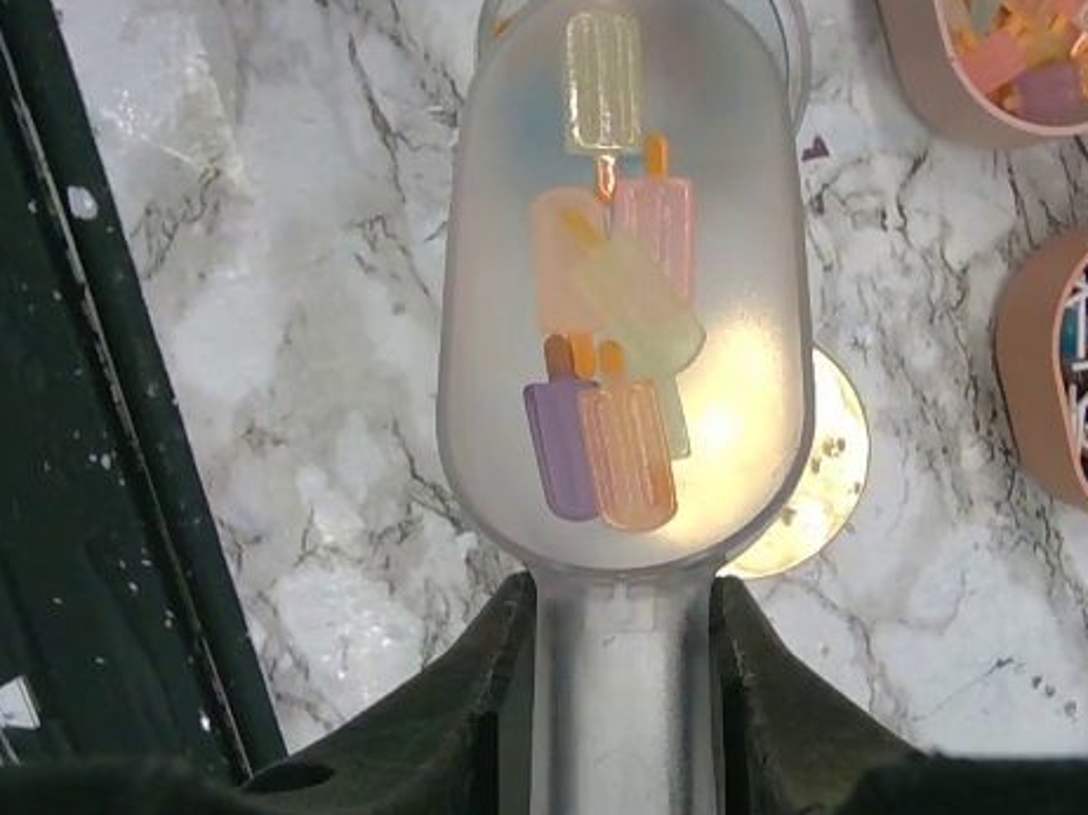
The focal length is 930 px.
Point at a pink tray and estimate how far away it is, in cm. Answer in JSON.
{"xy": [1027, 330], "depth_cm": 28.8}
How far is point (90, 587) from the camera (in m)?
0.281
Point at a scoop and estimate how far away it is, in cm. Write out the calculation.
Pixel: (625, 762)
Opposite edges: (460, 501), (783, 501)
Size in the image = 783 − 460 = 323 px
Actual size ≈ 4.7 cm
Depth = focal length × actual size / size in the image = 930 × 4.7 / 323 = 13.5 cm
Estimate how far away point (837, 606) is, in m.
0.325
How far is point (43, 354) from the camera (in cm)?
26.8
